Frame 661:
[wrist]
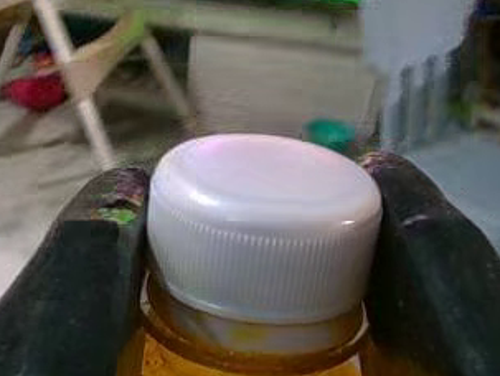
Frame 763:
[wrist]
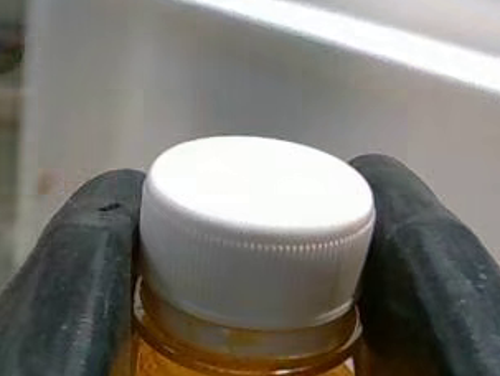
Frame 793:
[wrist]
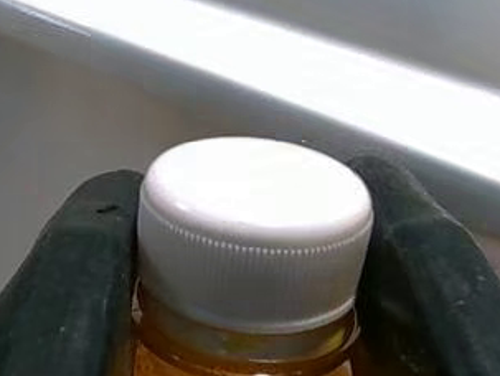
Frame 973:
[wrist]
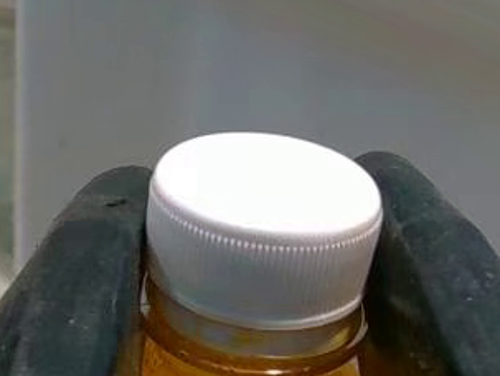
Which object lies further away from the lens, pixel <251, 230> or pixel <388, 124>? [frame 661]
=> Pixel <388, 124>.
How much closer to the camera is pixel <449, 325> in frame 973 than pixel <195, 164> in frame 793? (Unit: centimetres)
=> 2.1 centimeters.
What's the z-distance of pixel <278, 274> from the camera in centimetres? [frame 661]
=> Approx. 7.3 centimeters.
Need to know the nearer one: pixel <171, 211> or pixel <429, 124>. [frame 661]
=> Pixel <171, 211>.
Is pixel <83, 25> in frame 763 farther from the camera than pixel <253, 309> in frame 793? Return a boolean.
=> True
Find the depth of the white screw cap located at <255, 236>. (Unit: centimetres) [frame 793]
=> Approx. 7.1 centimeters.
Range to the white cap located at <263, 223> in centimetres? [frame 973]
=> Approx. 7.1 centimeters.
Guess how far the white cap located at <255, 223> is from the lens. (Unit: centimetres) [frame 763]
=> Approx. 7.2 centimeters.
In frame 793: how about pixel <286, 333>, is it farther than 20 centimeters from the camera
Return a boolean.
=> False
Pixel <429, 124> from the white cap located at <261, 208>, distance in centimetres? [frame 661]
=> Approx. 125.3 centimeters.
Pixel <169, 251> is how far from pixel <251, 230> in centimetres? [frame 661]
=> Approx. 1.1 centimeters.
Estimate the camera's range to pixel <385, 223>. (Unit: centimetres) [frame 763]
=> Approx. 8.1 centimeters.
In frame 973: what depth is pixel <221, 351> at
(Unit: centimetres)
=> Approx. 7.6 centimeters.
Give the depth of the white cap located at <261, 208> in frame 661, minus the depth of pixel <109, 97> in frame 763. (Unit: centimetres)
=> -33.1 centimeters.
